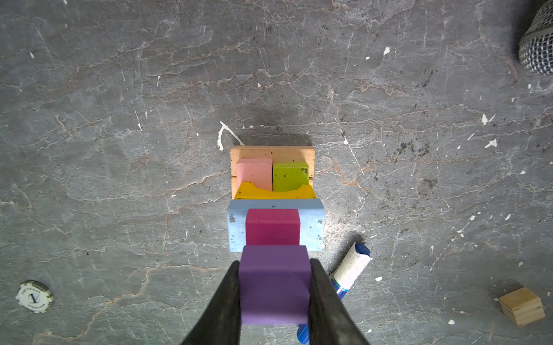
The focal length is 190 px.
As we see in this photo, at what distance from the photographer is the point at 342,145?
0.183 metres

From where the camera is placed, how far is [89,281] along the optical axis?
0.221m

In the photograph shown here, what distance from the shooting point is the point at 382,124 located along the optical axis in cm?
17.9

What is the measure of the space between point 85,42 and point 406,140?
0.967 ft

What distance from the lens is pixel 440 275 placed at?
0.218 meters

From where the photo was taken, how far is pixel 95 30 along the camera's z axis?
0.162m

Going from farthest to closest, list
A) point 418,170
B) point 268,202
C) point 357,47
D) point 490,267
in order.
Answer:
point 490,267 → point 418,170 → point 357,47 → point 268,202

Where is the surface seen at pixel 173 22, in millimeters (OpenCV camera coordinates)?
(-85, -109, 160)

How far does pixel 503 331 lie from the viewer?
237 mm

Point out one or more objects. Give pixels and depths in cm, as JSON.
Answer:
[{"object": "purple block", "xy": [274, 284], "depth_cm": 8.0}]

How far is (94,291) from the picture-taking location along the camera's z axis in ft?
0.735

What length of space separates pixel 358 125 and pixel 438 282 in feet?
0.649

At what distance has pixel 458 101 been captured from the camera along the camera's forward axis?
0.571 feet

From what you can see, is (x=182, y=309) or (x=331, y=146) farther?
(x=182, y=309)

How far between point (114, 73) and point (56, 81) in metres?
0.054

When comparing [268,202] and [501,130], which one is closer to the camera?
[268,202]

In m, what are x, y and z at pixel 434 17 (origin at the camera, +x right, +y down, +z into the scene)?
(0.130, -0.112, 0.159)

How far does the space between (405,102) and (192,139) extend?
0.647ft
